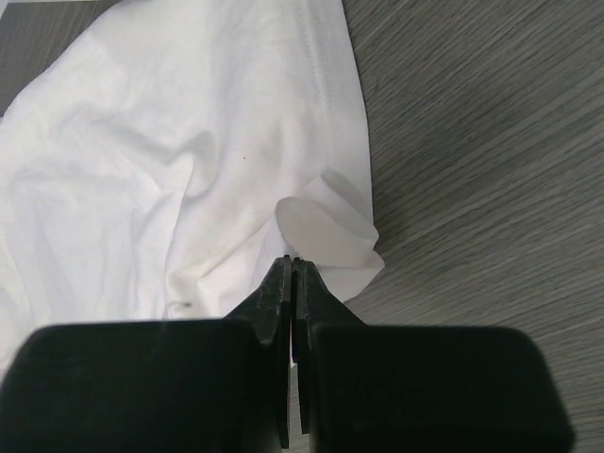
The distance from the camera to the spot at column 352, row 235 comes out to 178 millimeters.
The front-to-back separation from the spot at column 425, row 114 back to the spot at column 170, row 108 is 76 millimeters.
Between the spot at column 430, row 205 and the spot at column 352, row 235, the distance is 39 millimeters.
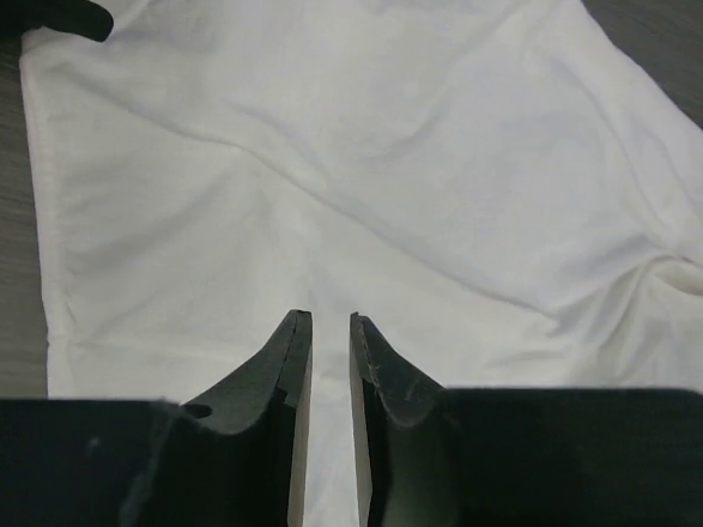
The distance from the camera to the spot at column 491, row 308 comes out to 365 millimeters.
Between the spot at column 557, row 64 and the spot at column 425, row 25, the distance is 124 millimeters.
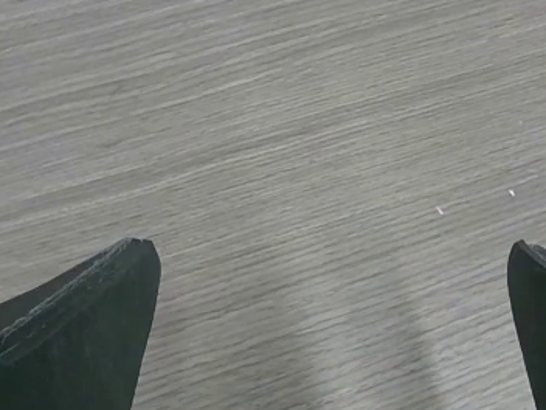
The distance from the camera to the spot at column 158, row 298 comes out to 252 millimeters.
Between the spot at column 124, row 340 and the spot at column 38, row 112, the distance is 181 millimeters.
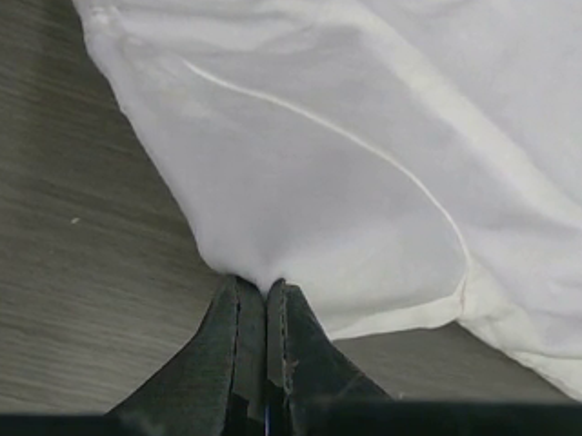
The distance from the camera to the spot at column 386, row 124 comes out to 376 millimeters.
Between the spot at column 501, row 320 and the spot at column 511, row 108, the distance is 137 millimeters.
